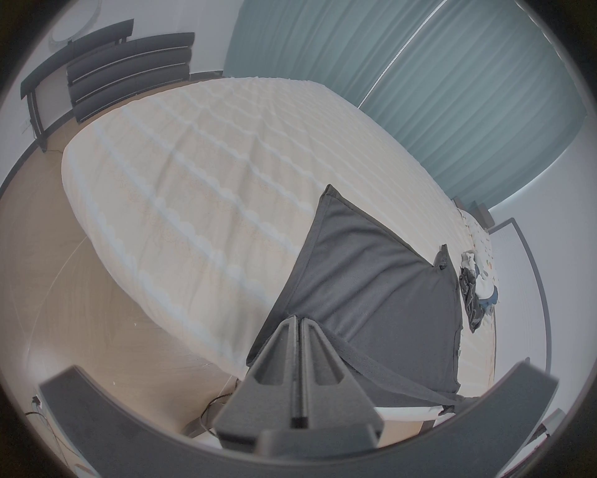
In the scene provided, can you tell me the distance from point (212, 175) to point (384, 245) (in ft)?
1.111

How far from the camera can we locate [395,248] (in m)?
0.323

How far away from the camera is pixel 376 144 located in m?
0.644

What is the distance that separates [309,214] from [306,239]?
4.9 centimetres

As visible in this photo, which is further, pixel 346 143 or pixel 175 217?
pixel 346 143

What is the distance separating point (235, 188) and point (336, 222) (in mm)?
174

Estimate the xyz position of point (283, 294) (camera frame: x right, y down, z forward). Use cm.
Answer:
(-1.8, 6.8, 19.2)

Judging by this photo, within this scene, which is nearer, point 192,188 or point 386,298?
point 192,188

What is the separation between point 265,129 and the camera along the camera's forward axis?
328 mm

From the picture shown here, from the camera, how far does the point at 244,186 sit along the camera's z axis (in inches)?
9.25

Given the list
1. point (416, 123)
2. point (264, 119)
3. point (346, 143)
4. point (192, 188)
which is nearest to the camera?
point (192, 188)

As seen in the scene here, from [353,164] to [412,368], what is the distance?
512mm

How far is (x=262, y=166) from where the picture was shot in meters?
0.270

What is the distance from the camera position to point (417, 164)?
924 millimetres

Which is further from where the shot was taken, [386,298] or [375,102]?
[375,102]

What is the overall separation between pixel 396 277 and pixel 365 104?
1.609m

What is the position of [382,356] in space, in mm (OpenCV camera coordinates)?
(134, 186, 204)

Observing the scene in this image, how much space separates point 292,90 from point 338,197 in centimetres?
66.5

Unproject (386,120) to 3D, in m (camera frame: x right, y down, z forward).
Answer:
(0.804, -1.078, 1.151)

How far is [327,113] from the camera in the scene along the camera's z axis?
1.872ft

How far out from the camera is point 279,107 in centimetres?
42.1

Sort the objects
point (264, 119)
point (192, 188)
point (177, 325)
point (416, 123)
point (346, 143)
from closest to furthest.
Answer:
point (177, 325) → point (192, 188) → point (264, 119) → point (346, 143) → point (416, 123)

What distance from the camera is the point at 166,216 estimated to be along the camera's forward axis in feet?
0.549
